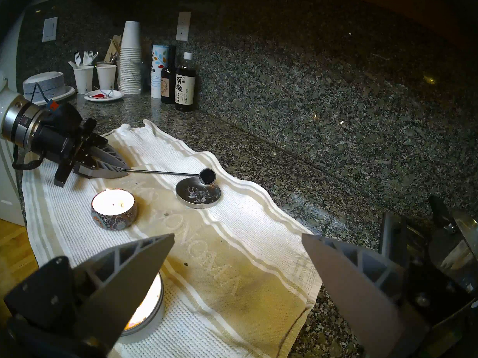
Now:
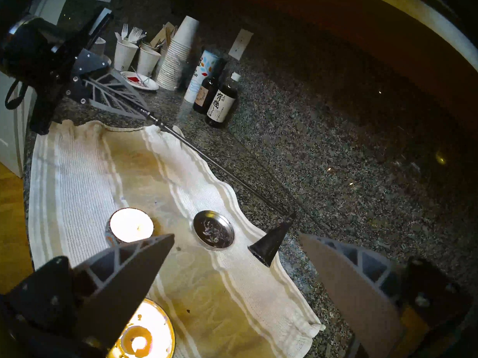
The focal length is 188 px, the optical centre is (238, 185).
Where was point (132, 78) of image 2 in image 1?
[97, 95]
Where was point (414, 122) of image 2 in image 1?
[366, 29]
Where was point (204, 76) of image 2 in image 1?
[161, 68]
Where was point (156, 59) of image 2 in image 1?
[113, 70]
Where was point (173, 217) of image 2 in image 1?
[156, 191]
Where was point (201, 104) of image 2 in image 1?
[167, 95]
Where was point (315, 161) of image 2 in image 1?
[288, 105]
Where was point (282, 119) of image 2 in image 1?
[245, 78]
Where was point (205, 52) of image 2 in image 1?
[155, 46]
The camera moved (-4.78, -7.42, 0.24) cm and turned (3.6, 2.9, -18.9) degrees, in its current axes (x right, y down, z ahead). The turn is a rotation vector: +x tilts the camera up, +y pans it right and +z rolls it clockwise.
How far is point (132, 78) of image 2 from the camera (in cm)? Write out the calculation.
In image 1: (97, 95)
Lens distortion: too large to triangulate
Estimated depth ≈ 65.1 cm
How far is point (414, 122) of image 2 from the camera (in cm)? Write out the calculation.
In image 1: (366, 29)
Lens distortion: too large to triangulate
Estimated depth ≈ 37.9 cm
